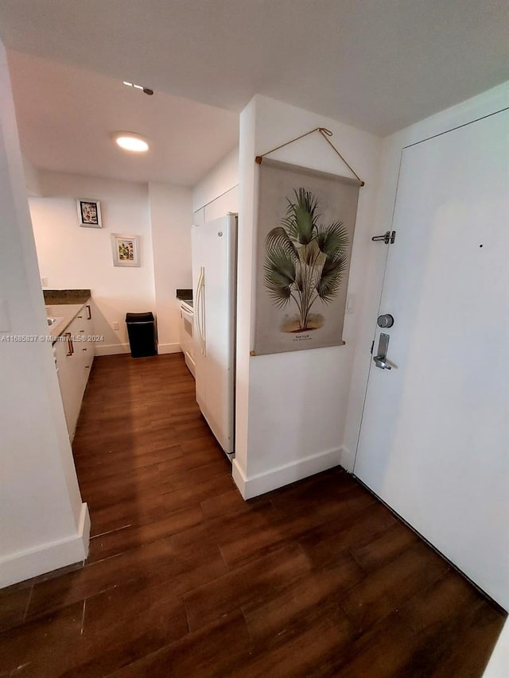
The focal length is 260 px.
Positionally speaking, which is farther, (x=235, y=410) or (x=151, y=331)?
(x=151, y=331)

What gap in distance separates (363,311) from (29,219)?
5.97 feet

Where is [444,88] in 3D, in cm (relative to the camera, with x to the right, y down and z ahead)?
(82, -108, 112)

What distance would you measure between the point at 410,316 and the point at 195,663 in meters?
1.84

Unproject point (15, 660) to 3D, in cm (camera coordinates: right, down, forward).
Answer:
(-92, 124, 99)

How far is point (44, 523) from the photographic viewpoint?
4.04 ft

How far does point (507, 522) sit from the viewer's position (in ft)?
3.83

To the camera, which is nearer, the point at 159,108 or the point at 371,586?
the point at 371,586

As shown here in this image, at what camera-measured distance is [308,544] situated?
1459mm

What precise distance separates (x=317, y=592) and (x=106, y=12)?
2.42 metres

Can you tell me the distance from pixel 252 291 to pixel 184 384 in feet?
7.37

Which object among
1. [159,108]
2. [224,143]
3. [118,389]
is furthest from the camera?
[118,389]

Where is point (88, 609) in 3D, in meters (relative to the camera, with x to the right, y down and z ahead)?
(-0.73, 1.20, 1.15)

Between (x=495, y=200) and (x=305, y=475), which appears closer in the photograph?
(x=495, y=200)

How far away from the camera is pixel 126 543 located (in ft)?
4.66

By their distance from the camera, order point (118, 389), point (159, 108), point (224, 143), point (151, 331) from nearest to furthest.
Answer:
point (159, 108), point (224, 143), point (118, 389), point (151, 331)

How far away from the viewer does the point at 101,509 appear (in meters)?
1.61

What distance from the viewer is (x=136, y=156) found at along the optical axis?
2.75 m

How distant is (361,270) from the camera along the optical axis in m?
1.69

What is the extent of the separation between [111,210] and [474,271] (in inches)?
171

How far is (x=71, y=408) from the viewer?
7.27 feet

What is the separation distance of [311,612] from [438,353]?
1.38 meters

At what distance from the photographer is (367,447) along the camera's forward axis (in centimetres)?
181
